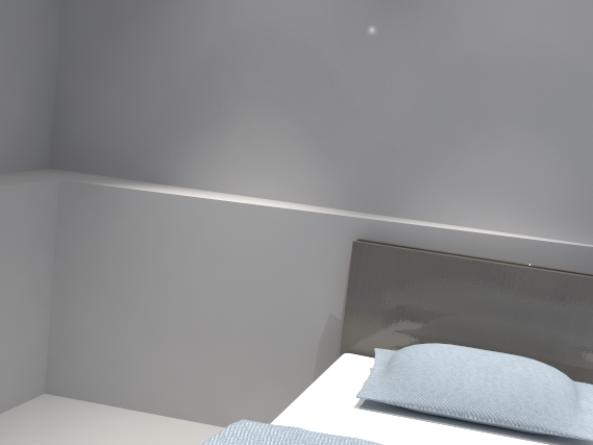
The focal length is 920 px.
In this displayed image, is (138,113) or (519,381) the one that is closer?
(519,381)

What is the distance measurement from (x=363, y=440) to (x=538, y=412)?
66 cm

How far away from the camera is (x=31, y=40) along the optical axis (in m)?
3.75

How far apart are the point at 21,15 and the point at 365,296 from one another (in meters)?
1.77

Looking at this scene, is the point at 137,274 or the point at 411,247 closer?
the point at 411,247

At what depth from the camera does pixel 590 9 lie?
128 inches

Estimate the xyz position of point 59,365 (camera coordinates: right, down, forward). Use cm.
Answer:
(-98, 59, 381)

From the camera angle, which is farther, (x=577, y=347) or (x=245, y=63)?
(x=245, y=63)

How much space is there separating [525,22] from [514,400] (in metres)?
1.37

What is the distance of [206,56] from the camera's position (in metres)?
3.73

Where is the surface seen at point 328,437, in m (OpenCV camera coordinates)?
(0.08, 0.54, 2.36)

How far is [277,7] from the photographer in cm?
361

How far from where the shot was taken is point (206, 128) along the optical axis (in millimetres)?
3769

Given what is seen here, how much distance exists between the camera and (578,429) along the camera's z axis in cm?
273

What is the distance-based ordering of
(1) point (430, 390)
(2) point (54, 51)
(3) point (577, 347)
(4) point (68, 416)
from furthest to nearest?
(2) point (54, 51) > (4) point (68, 416) > (3) point (577, 347) > (1) point (430, 390)

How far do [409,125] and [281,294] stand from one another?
31.7 inches

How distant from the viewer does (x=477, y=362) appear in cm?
292

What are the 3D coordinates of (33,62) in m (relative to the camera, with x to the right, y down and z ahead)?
(-1.10, -0.67, 3.79)

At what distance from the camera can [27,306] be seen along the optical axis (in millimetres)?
3631

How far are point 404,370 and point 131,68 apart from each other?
1776mm

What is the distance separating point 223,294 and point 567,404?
4.52 ft

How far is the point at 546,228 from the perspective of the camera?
3.40 meters

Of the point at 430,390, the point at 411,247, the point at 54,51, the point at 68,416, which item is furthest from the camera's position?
the point at 54,51
